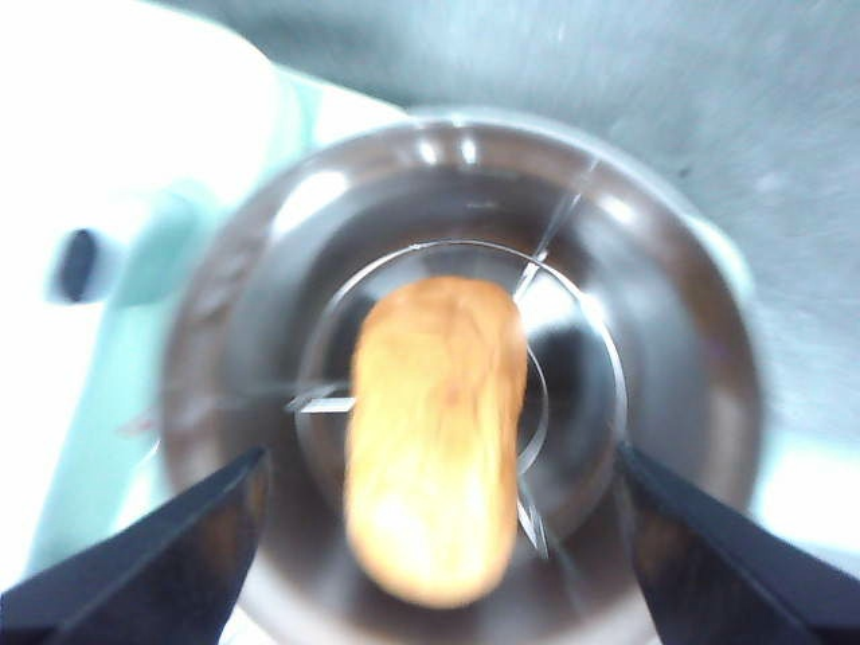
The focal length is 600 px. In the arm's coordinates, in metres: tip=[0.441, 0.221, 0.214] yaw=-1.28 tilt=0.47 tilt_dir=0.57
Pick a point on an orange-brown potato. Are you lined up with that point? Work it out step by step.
Orange-brown potato: at (434, 437)
Where the gripper would land: (462, 443)
Error right in the picture ≈ -0.008 m
Error up in the picture ≈ 0.002 m
Picture right, in the arm's axes = (cos(yaw), sin(yaw)) = (cos(-1.28), sin(-1.28)) = (0.287, -0.958)
Picture up, in the arm's axes = (-sin(yaw), cos(yaw)) = (0.958, 0.287)
Move = error right * picture right + error up * picture up = -0.008 * (0.287, -0.958) + 0.002 * (0.958, 0.287) = (0.000, 0.008) m
New position = tip + move = (0.441, 0.221) + (0.000, 0.008) = (0.441, 0.229) m
Distance to move = sqrt(0.000^2 + 0.008^2) = 0.008 m
Lined up (within 0.02 m)? 0.008 < 0.02, so yes
